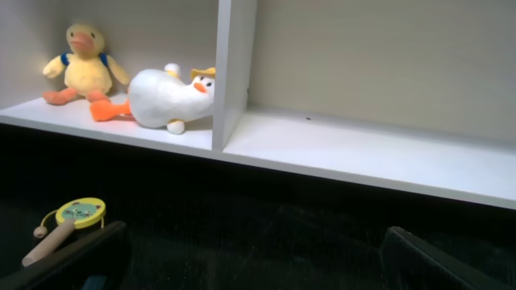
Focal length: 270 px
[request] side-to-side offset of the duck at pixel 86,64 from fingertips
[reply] 266 millimetres to the left.
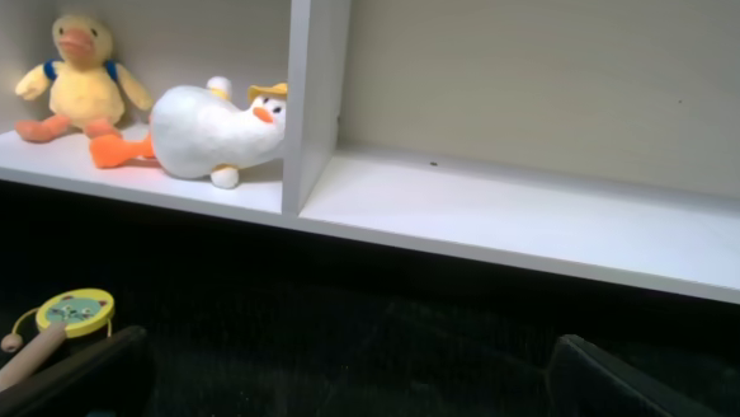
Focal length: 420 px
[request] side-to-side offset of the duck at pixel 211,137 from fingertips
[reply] 117 millimetres to the left.
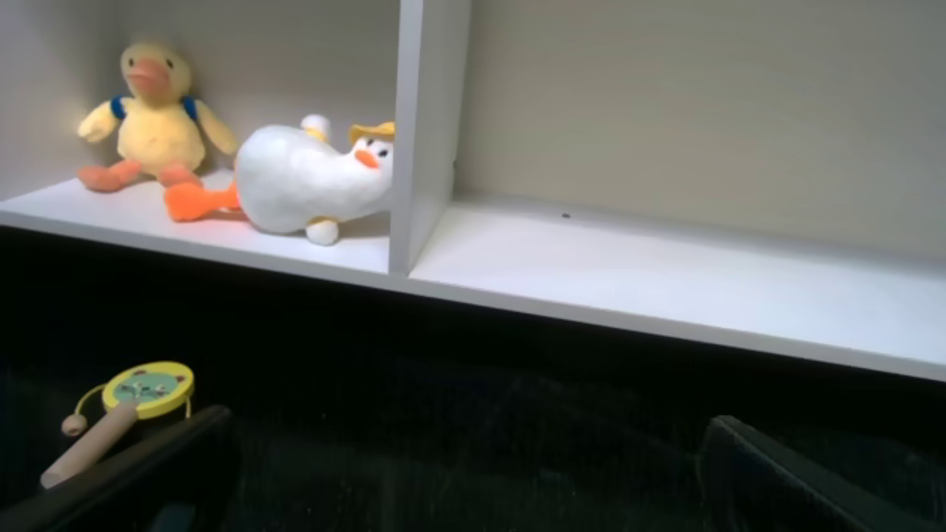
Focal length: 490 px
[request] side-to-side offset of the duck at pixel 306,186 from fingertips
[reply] 116 millimetres to the left.
